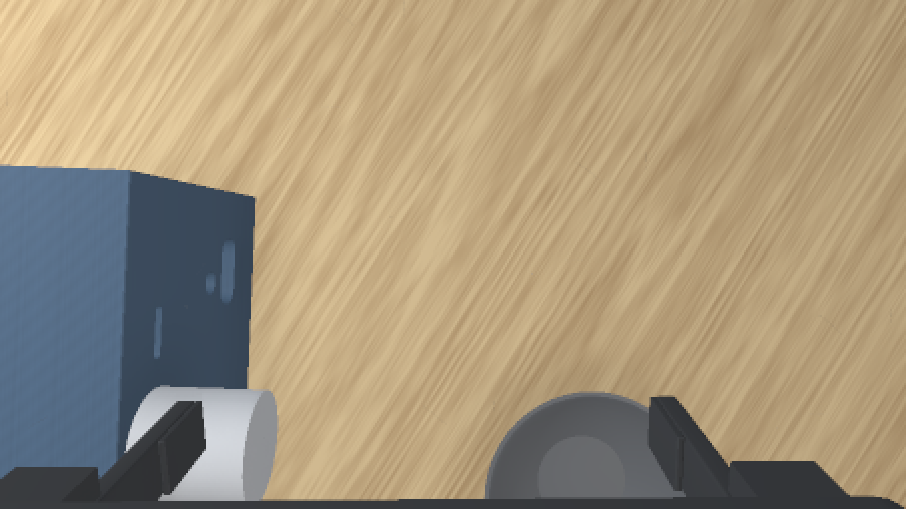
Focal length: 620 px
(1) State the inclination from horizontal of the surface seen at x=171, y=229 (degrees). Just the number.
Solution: 90
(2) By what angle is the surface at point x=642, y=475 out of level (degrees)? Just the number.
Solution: 32
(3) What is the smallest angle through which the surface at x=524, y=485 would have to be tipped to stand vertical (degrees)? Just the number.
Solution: 58
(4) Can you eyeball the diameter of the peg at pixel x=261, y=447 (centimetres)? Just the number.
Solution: 4.6
